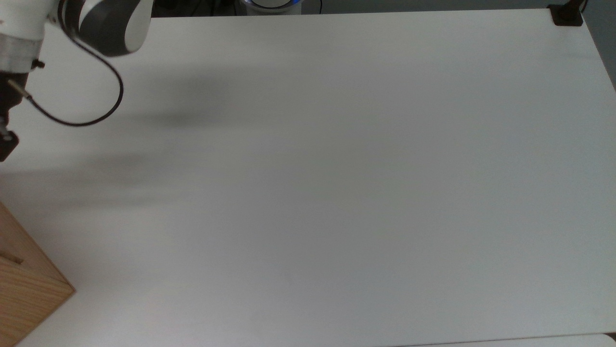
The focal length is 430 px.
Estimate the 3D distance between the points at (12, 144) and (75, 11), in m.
0.20
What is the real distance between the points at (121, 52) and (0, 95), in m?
0.16
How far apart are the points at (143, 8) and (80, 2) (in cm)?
7.6
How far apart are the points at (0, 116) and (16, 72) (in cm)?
6.3
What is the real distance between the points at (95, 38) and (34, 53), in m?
0.07
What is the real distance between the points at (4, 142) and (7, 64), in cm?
10.3
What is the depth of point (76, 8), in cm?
56.2
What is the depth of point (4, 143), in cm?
56.3
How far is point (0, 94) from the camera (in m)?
0.55
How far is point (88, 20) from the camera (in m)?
0.56
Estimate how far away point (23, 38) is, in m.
0.53
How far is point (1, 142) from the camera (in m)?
0.56
